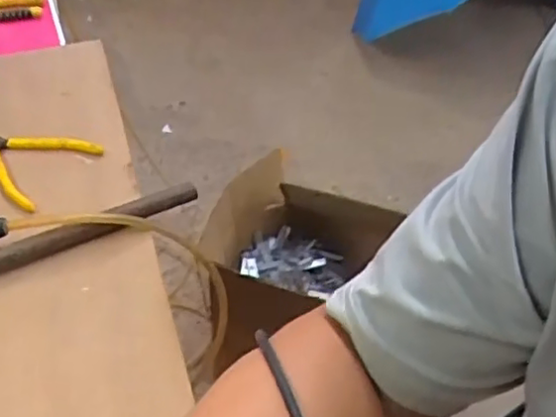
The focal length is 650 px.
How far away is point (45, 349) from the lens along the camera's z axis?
50.1 centimetres

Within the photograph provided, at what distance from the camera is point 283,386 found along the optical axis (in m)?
0.336

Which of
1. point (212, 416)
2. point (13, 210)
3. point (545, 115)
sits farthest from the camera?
point (13, 210)

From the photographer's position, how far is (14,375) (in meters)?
0.486

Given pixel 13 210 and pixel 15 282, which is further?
pixel 13 210

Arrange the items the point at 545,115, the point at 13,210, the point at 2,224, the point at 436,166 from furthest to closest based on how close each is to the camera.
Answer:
the point at 436,166 > the point at 13,210 > the point at 2,224 > the point at 545,115

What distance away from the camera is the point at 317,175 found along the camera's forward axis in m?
1.674

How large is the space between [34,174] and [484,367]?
1.631ft

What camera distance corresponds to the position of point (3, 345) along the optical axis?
500 millimetres

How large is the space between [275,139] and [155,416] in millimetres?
1335

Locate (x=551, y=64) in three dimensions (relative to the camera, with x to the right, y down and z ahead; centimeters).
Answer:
(11.6, -6.2, 29.1)

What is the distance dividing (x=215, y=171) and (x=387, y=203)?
43.0 centimetres

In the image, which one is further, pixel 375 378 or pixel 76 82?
pixel 76 82

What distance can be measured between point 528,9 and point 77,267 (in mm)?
1682

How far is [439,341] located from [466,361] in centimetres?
1.5

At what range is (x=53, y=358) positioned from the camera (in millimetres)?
498

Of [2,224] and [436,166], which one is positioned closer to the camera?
[2,224]

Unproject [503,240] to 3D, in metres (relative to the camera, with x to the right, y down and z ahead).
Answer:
(0.099, 0.014, 0.301)

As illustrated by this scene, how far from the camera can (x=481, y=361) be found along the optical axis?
1.078 ft

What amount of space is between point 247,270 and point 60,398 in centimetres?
77.5

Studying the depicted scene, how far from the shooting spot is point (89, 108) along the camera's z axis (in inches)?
29.21

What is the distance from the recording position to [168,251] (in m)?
1.393

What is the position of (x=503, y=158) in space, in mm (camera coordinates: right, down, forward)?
(100, -22, 304)
